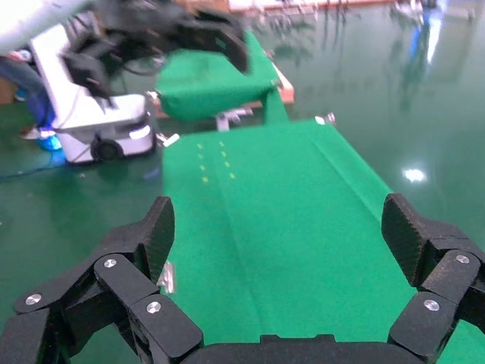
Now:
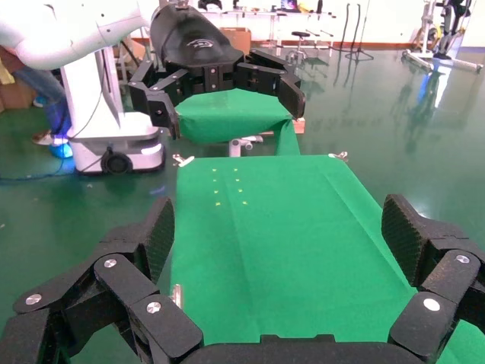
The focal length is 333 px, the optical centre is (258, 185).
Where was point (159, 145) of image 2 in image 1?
[147, 128]
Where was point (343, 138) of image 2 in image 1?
[335, 103]
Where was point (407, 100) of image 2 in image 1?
[399, 57]
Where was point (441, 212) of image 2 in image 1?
[437, 168]
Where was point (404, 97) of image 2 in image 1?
[396, 55]
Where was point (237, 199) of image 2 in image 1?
[225, 174]
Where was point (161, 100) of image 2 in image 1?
[91, 67]
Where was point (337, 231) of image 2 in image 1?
[328, 196]
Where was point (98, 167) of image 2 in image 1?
[89, 156]
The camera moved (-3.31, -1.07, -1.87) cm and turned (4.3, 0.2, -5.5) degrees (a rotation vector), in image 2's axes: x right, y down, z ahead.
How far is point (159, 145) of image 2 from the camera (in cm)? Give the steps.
In image 1: (147, 128)
Lens distortion: small
Corrected for the turn = (147, 128) rotated by (-4.3, -0.2, 5.5) degrees = (152, 143)
Parallax in x = 152 - 159 = -7 px, too small to triangulate
Estimated depth: about 194.5 cm
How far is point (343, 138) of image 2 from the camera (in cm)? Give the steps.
In image 1: (335, 103)
Lens distortion: small
Corrected for the turn = (335, 103) rotated by (-4.3, -0.2, 5.5) degrees = (339, 137)
Parallax in x = 339 - 343 = -4 px, too small to triangulate
Estimated depth: about 245.3 cm
